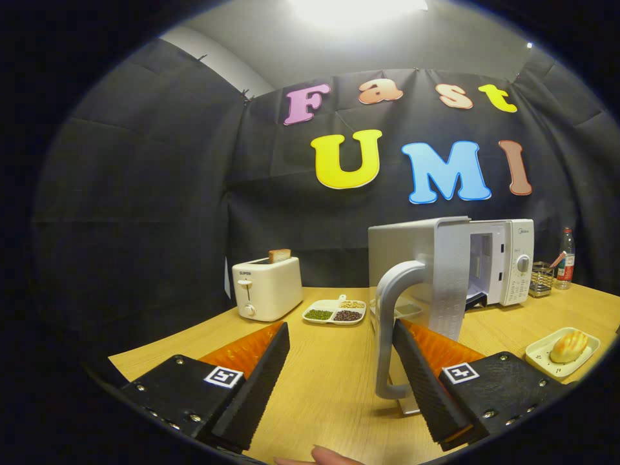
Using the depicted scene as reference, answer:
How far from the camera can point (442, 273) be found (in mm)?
118

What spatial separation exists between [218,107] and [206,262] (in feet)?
3.060

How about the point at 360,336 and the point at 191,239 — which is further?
the point at 191,239

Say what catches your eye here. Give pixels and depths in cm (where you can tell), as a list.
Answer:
- bread (569, 346)
- microwave door (432, 271)
- table (329, 387): 22.3 cm

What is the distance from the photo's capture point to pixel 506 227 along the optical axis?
1.062 feet

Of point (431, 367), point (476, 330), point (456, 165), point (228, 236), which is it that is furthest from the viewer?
point (228, 236)

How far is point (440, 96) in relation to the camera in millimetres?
683

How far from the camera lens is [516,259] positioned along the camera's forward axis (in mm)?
300

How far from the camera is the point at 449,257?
0.118 meters

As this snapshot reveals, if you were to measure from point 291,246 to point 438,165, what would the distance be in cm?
72.2

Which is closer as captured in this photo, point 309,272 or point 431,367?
point 431,367

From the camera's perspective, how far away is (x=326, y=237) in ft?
2.787

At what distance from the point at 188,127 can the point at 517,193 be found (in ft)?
4.840

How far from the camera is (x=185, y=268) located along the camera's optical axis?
2.474 feet

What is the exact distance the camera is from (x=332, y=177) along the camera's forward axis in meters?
0.850

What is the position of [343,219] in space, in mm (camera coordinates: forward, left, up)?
(827, -130, 58)

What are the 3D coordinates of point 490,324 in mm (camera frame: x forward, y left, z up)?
(283, -375, -225)

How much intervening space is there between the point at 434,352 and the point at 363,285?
739 millimetres
